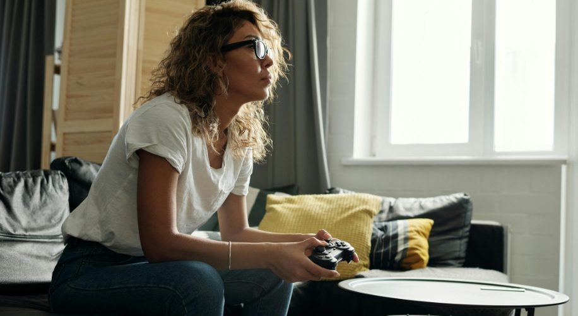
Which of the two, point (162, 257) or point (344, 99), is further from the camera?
point (344, 99)

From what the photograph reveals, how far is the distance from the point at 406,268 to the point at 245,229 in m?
0.91

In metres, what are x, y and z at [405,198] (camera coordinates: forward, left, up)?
(2.45, -0.56, -0.20)

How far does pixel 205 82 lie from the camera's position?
1.30 meters

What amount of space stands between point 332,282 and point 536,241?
113 centimetres

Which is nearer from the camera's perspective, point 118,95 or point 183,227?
point 183,227

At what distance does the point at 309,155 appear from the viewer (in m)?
2.96

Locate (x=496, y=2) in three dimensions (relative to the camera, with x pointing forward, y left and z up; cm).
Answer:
(281, -114, 86)

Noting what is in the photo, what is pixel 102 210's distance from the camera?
3.87 ft

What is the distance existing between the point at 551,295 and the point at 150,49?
2.35 m

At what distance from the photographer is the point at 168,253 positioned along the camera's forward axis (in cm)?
107

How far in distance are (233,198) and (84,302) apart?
53cm

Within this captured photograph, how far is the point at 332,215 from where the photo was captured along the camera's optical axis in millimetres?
2143

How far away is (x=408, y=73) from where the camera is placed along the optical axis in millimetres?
3051

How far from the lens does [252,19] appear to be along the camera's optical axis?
143 cm

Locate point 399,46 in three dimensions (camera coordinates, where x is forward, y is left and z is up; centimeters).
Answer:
(309, -67, 67)

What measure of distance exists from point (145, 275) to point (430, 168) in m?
2.00

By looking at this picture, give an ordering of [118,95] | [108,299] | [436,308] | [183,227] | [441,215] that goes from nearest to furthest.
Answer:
[108,299], [183,227], [436,308], [441,215], [118,95]

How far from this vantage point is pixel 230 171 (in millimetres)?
1377

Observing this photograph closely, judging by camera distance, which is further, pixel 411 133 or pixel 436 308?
pixel 411 133

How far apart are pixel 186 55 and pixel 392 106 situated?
6.38ft

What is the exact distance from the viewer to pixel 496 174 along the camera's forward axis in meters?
2.56

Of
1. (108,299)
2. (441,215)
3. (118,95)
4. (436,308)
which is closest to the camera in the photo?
(108,299)
